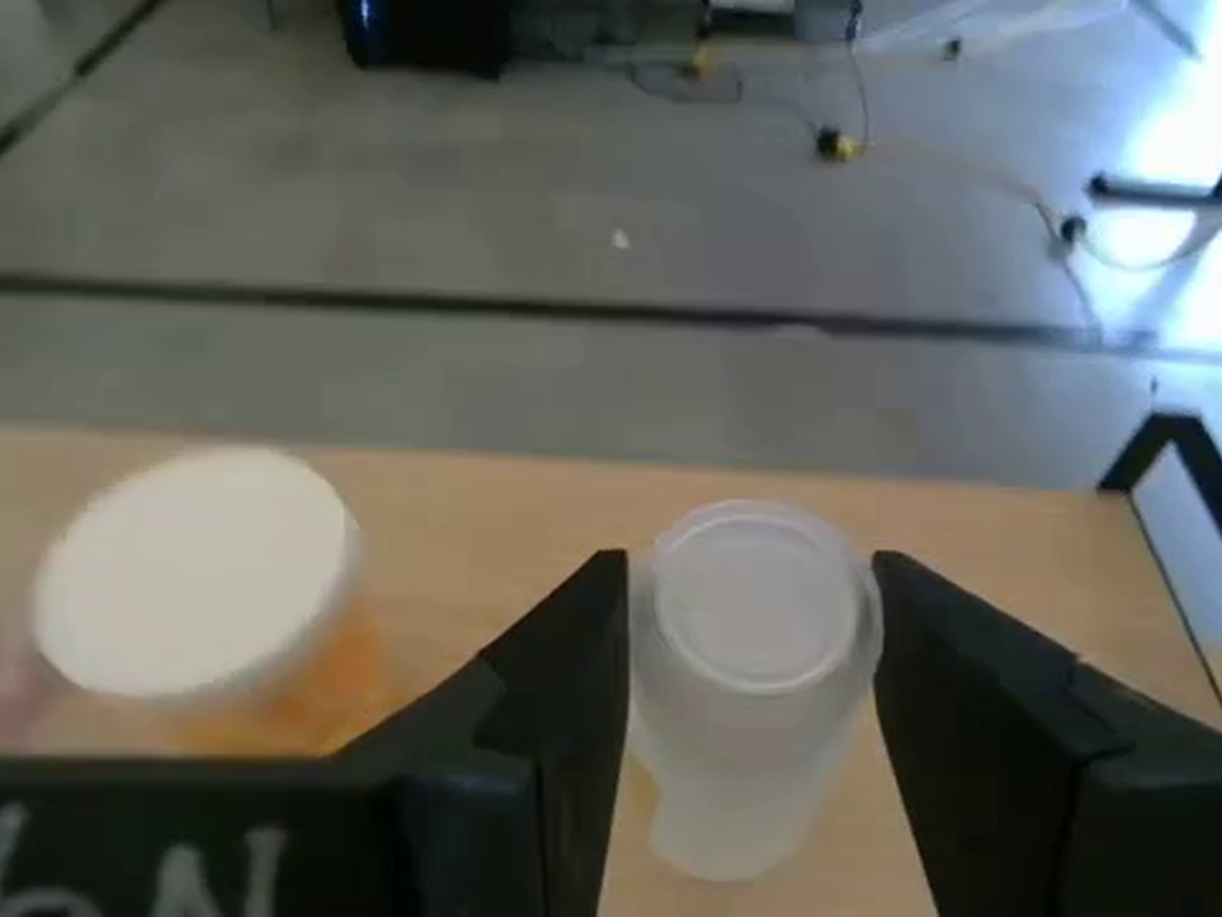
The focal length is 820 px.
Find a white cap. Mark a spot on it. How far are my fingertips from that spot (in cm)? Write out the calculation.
Where the fingertips would meet: pixel (749, 592), depth ≈ 10.9 cm
White cap: pixel (204, 559), depth ≈ 12.5 cm
Ahead = object depth - fingertip depth = 12.5 - 10.9 = 1.6 cm
Right of the fingertips ≈ -8.2 cm
Down from the fingertips ≈ -0.2 cm
Total distance = sqrt(ahead^2 + right^2 + down^2) = sqrt(1.6^2 + (-8.2)^2 + (-0.2)^2) = 8.4 cm
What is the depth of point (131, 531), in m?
0.127
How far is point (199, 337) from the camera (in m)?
1.684
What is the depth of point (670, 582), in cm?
10.5
